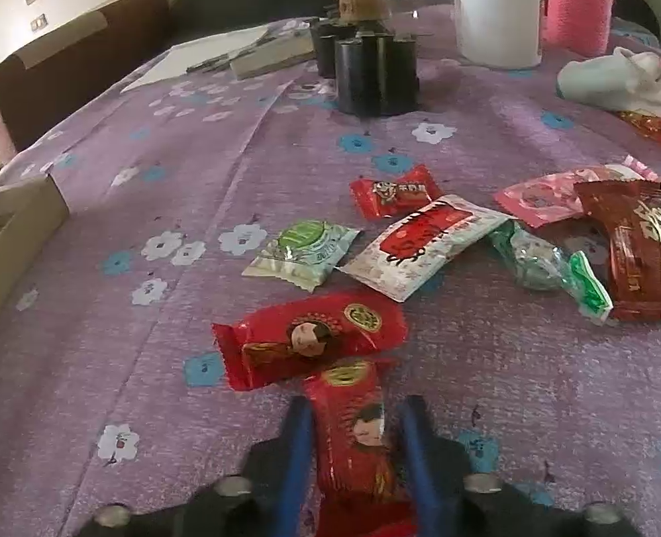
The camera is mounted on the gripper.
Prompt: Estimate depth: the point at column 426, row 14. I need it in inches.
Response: Approx. 13.6 inches.

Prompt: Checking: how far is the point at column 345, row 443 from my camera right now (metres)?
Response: Approx. 0.103 metres.

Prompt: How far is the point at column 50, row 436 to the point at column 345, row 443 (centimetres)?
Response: Approx. 13.4 centimetres.

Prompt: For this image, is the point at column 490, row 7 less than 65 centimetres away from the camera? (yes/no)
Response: Yes.

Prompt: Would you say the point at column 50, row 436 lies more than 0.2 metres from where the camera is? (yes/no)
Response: No.

